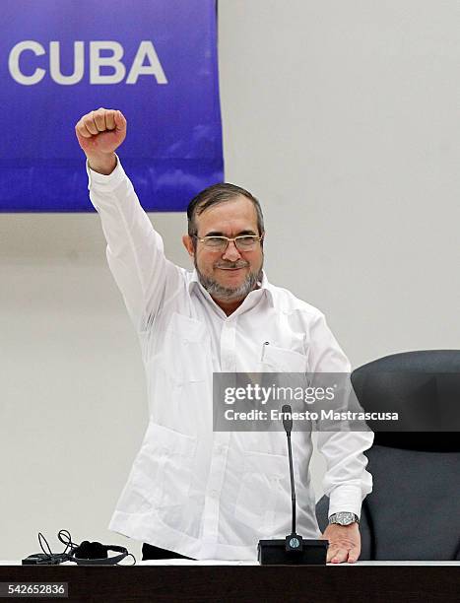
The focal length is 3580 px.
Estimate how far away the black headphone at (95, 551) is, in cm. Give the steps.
Opposite edges: (70, 553), (129, 554)
Real size parallel to the image plane ≈ 10.2 cm
Size in the image = √((129 − 70)² + (554 − 553)²) = 59 px
Distance from the camera = focal length × real size ÷ size in the image = 3580 × 10.2 ÷ 59 = 618.9 cm
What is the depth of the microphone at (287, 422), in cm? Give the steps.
Opposite edges: (290, 405), (294, 550)
Real size parallel to the image plane ≈ 25.7 cm
Size in the image = √((294 − 290)² + (550 − 405)²) = 145 px
Distance from the camera = focal length × real size ÷ size in the image = 3580 × 25.7 ÷ 145 = 634.5 cm
